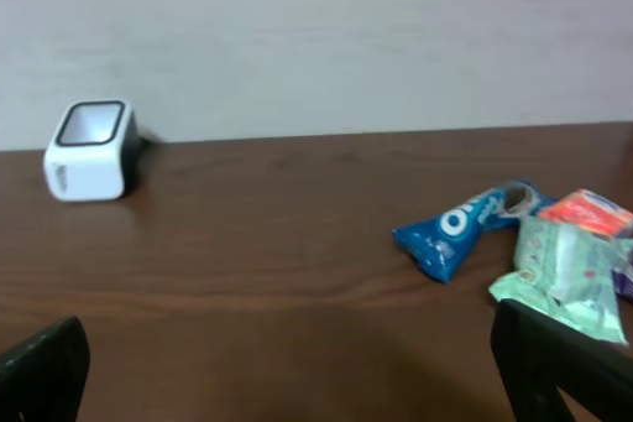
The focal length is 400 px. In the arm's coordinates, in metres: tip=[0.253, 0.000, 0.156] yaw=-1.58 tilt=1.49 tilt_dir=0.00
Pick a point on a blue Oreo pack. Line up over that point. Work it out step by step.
Blue Oreo pack: at (463, 224)
Where the gripper would land: below the image
Offset right in the image ≈ 0.154 m
Offset up in the image ≈ 0.229 m
Image right, in the arm's axes = (cos(yaw), sin(yaw)) = (cos(-1.58), sin(-1.58)) = (-0.009, -1.000)
Image up, in the arm's axes = (-sin(yaw), cos(yaw)) = (1.000, -0.009)
Move = offset right × image right + offset up × image up = 0.154 × (-0.009, -1.000) + 0.229 × (1.000, -0.009) = (0.228, -0.156) m
New position = tip + move = (0.253, 0.000) + (0.228, -0.156) = (0.481, -0.156) m
Distance to move = √(0.228² + (-0.156)²) = 0.276 m
Lined up to begin with (within 0.02 m)? 0.276 ≥ 0.02, so no
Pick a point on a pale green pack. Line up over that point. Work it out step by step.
Pale green pack: at (566, 274)
Where the gripper would land: below the image
Offset right in the image ≈ 0.206 m
Offset up in the image ≈ 0.164 m
Image right, in the arm's axes = (cos(yaw), sin(yaw)) = (cos(-1.58), sin(-1.58)) = (-0.009, -1.000)
Image up, in the arm's axes = (-sin(yaw), cos(yaw)) = (1.000, -0.009)
Move = offset right × image right + offset up × image up = 0.206 × (-0.009, -1.000) + 0.164 × (1.000, -0.009) = (0.162, -0.207) m
New position = tip + move = (0.253, 0.000) + (0.162, -0.207) = (0.415, -0.207) m
Distance to move = √(0.162² + (-0.207)²) = 0.263 m
Lined up to begin with (within 0.02 m)? 0.263 ≥ 0.02, so no
